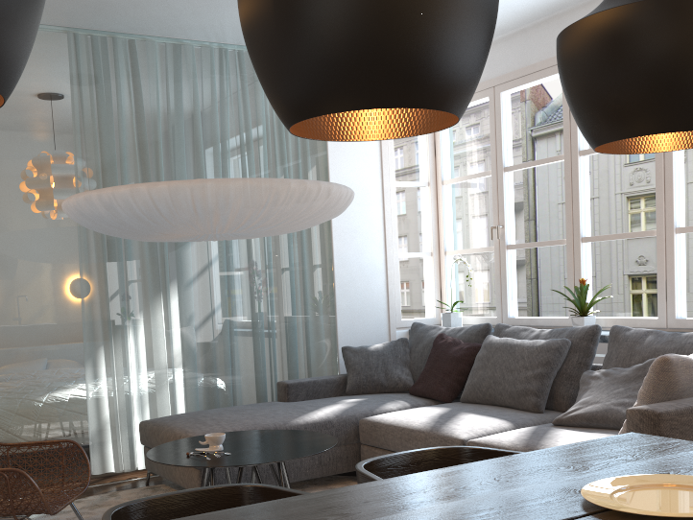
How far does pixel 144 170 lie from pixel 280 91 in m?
4.30

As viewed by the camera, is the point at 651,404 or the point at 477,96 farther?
the point at 477,96

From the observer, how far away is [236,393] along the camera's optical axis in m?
5.67

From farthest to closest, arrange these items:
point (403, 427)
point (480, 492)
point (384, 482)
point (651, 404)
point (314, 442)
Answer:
point (403, 427) > point (314, 442) > point (651, 404) > point (384, 482) > point (480, 492)

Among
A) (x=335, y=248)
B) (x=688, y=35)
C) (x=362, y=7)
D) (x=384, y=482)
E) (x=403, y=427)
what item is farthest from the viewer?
(x=335, y=248)

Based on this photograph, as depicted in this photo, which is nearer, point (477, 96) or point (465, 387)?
point (465, 387)

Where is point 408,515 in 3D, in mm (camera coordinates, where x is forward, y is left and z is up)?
(1710, -129, -527)

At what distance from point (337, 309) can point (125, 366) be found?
5.23ft

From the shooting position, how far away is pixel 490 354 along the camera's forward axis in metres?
4.90

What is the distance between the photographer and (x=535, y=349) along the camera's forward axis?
4634 millimetres

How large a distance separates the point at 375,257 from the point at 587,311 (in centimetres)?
177

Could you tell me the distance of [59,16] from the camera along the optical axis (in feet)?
16.6

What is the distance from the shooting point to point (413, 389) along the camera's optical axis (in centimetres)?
537

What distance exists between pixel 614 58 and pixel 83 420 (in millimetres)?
4310

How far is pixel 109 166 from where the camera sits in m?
5.33

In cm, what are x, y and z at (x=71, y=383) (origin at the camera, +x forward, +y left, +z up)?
(511, 168, -75)

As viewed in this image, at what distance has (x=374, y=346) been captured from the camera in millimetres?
5756

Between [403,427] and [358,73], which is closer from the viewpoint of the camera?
[358,73]

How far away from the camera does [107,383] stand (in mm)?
5221

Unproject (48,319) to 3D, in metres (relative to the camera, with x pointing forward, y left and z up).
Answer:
(5.07, 1.79, -0.36)

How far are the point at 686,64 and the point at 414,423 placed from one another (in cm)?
310

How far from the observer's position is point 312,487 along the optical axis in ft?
15.6

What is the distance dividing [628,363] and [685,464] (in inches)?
86.8
